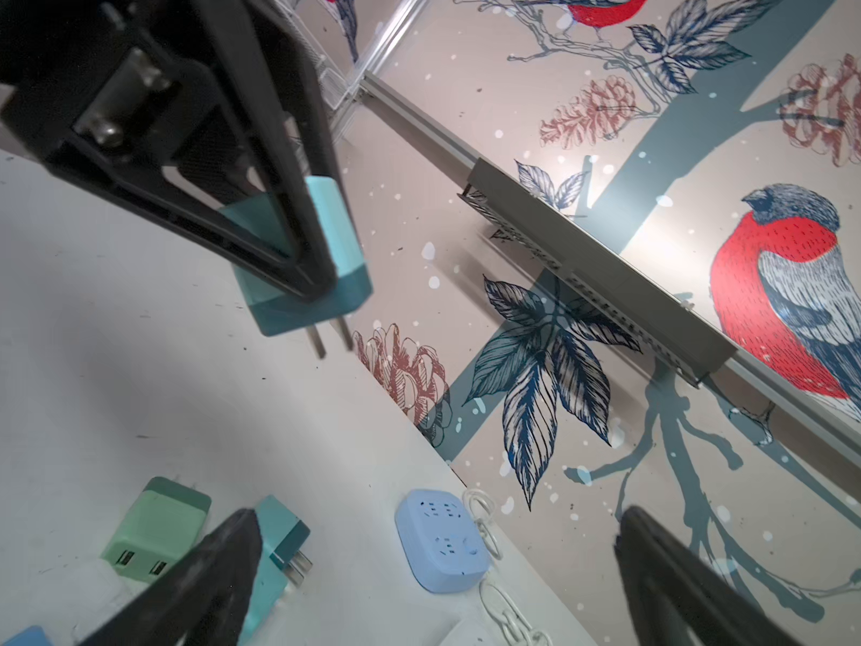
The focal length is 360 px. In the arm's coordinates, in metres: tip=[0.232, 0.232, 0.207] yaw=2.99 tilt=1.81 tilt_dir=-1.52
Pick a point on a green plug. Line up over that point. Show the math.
Green plug: pixel (156, 534)
Going straight down, the gripper lands: below the picture
Error right in the picture ≈ -0.071 m
Error up in the picture ≈ 0.115 m
Picture right, in the arm's axes = (cos(yaw), sin(yaw)) = (cos(2.99), sin(2.99)) = (-0.989, 0.151)
Picture up, in the arm's axes = (-sin(yaw), cos(yaw)) = (-0.151, -0.989)
Move = error right × picture right + error up × picture up = -0.071 × (-0.989, 0.151) + 0.115 × (-0.151, -0.989) = (0.053, -0.124) m
Target = tip + move = (0.232, 0.232) + (0.053, -0.124) = (0.285, 0.108) m
Length of the move = √(0.053² + (-0.124)²) = 0.135 m
Lined up to begin with (within 0.02 m)? 0.135 ≥ 0.02, so no
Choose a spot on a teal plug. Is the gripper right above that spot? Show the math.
Teal plug: pixel (281, 313)
Going straight down, the gripper lands: below the picture
Error right in the picture ≈ -0.071 m
Error up in the picture ≈ 0.041 m
Picture right, in the arm's axes = (cos(yaw), sin(yaw)) = (cos(2.99), sin(2.99)) = (-0.989, 0.151)
Picture up, in the arm's axes = (-sin(yaw), cos(yaw)) = (-0.151, -0.989)
Move = error right × picture right + error up × picture up = -0.071 × (-0.989, 0.151) + 0.041 × (-0.151, -0.989) = (0.064, -0.051) m
Target = tip + move = (0.232, 0.232) + (0.064, -0.051) = (0.296, 0.181) m
Length of the move = √(0.064² + (-0.051)²) = 0.082 m
Lined up (within 0.02 m)? 0.082 ≥ 0.02, so no
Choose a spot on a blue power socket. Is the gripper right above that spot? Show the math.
Blue power socket: pixel (446, 553)
Going straight down, the gripper lands: below the picture
Error right in the picture ≈ 0.153 m
Error up in the picture ≈ 0.255 m
Picture right, in the arm's axes = (cos(yaw), sin(yaw)) = (cos(2.99), sin(2.99)) = (-0.989, 0.151)
Picture up, in the arm's axes = (-sin(yaw), cos(yaw)) = (-0.151, -0.989)
Move = error right × picture right + error up × picture up = 0.153 × (-0.989, 0.151) + 0.255 × (-0.151, -0.989) = (-0.190, -0.229) m
Target = tip + move = (0.232, 0.232) + (-0.190, -0.229) = (0.042, 0.003) m
Length of the move = √((-0.190)² + (-0.229)²) = 0.298 m
Lined up (within 0.02 m)? 0.298 ≥ 0.02, so no
